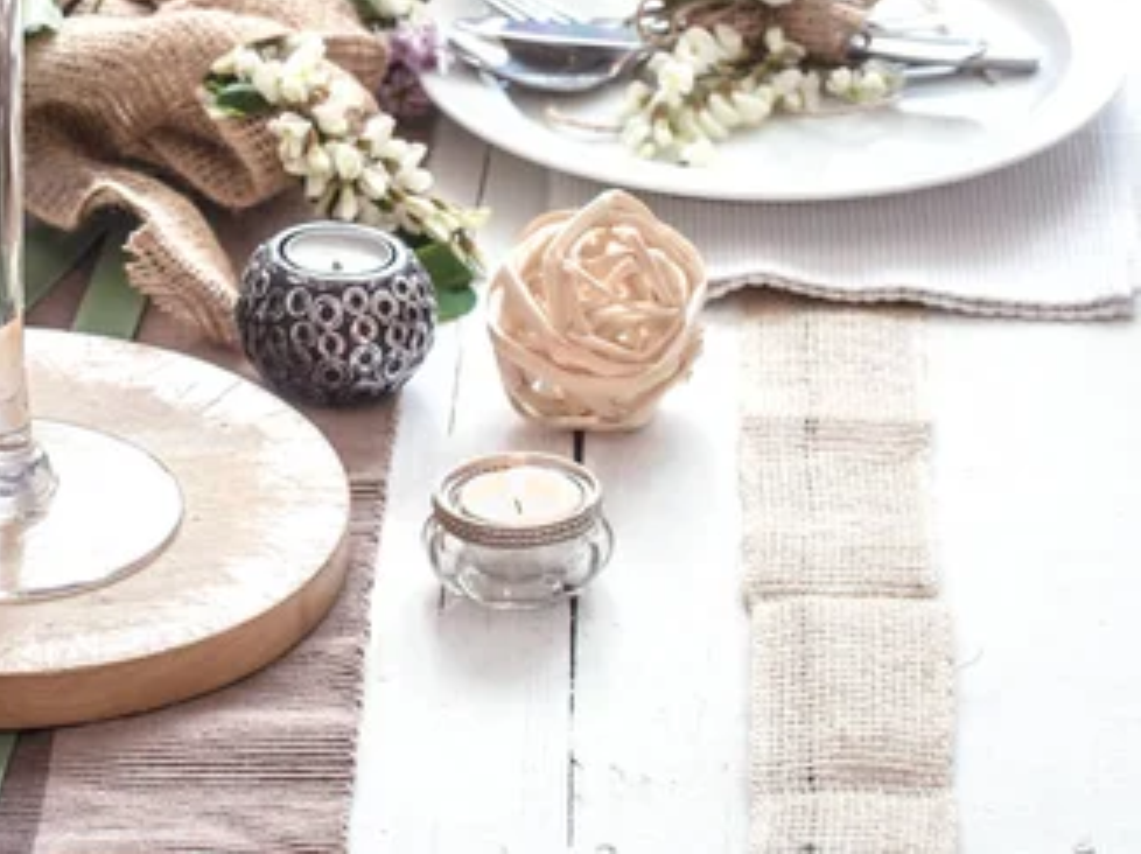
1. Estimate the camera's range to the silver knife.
6.4 feet
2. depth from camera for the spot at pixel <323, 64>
6.2 feet
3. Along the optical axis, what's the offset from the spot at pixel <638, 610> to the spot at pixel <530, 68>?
0.9 feet
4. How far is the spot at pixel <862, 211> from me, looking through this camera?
6.2 feet
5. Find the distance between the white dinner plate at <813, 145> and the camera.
6.3 feet
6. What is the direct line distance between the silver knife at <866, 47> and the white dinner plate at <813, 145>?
0.2 feet
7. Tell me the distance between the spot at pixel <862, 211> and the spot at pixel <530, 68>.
0.5 feet
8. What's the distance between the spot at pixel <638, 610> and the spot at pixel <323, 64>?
0.9 feet
